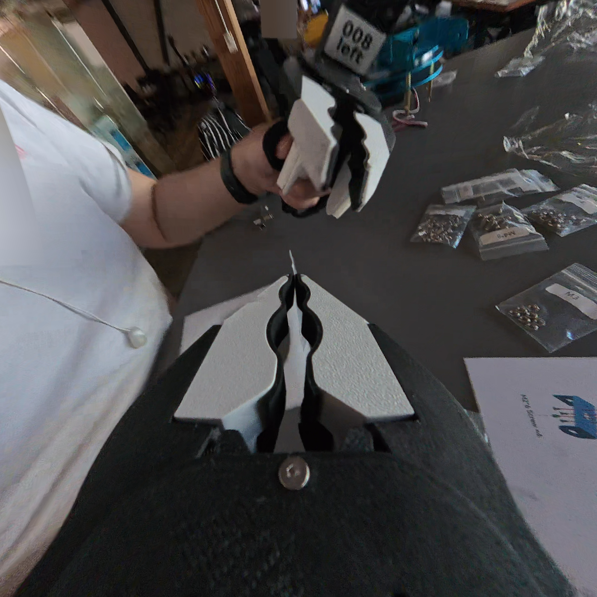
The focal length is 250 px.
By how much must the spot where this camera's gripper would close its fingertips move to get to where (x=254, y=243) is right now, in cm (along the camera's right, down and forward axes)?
(-5.4, -5.7, 16.6)

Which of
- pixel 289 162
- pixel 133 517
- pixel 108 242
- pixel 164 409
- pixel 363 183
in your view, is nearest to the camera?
pixel 133 517

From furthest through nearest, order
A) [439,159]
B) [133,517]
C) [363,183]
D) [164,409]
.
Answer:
[439,159] → [363,183] → [164,409] → [133,517]

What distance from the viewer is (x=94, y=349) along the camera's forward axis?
0.677 feet

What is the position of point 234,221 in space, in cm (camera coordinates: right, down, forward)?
(-9.5, -11.5, 37.1)

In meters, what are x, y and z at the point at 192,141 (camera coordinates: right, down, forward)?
(-2.057, -3.033, 4.853)

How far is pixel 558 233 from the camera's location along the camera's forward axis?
0.196 m

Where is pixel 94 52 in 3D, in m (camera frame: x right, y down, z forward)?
(-2.212, -2.671, 2.715)

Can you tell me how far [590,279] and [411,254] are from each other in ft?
0.375

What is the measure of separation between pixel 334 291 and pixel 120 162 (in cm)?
29.3

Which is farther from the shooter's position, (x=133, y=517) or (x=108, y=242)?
(x=108, y=242)

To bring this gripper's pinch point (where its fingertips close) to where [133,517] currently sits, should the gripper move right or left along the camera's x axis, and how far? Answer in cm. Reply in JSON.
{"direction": "left", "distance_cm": 2.8}

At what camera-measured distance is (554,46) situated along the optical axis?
0.358 metres

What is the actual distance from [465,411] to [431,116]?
0.414 m

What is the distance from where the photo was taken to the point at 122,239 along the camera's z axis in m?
0.266

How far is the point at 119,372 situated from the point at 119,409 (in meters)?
0.030

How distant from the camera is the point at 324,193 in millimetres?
223

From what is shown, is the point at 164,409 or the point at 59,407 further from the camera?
the point at 59,407

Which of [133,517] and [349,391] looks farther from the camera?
[349,391]

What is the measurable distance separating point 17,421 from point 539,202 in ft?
1.405

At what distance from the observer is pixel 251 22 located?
472.8 centimetres

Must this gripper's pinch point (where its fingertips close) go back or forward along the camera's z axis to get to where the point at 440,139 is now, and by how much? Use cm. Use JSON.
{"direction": "forward", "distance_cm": 17.3}

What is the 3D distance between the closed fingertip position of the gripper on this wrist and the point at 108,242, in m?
0.216

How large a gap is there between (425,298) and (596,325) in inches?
3.74

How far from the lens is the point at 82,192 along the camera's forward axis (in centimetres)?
24.9

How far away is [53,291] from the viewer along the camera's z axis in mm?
194

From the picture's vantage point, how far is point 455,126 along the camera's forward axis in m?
0.334
